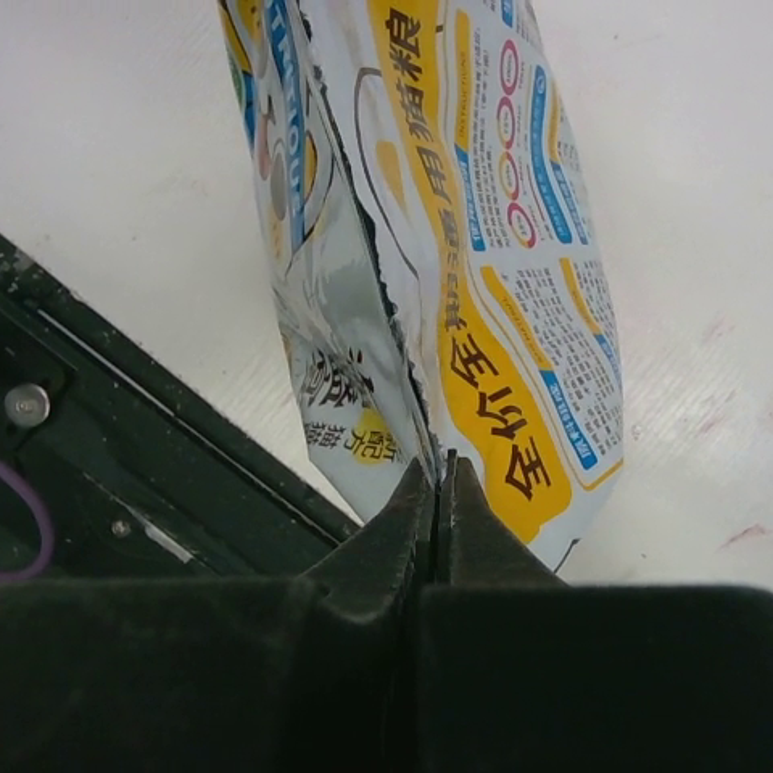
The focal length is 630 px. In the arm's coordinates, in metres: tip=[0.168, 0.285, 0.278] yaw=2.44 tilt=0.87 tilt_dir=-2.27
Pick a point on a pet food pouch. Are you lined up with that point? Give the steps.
Pet food pouch: at (443, 298)
Spot straight below the gripper: (465, 420)
Gap right in the image ≈ -0.002 m
Gap up in the image ≈ 0.046 m
Image right, in the arm's axes = (cos(yaw), sin(yaw)) = (cos(2.44), sin(2.44)) = (-0.764, 0.645)
Image up, in the arm's axes = (-sin(yaw), cos(yaw)) = (-0.645, -0.764)
Move = gap right * image right + gap up * image up = -0.002 * (-0.764, 0.645) + 0.046 * (-0.645, -0.764) = (-0.028, -0.036) m
New position = tip + move = (0.168, 0.285) + (-0.028, -0.036) = (0.140, 0.249) m
Length of the move = sqrt((-0.028)^2 + (-0.036)^2) = 0.046 m
Lined up (within 0.02 m)? 0.046 >= 0.02, so no
